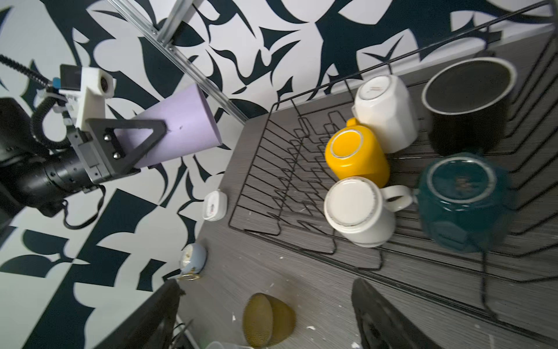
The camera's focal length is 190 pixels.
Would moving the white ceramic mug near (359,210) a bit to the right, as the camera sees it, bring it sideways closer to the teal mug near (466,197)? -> yes
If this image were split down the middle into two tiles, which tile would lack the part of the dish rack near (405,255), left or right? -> left
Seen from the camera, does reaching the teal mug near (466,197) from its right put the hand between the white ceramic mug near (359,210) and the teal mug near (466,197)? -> no
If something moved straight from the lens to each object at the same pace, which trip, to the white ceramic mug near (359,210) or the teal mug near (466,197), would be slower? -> the white ceramic mug
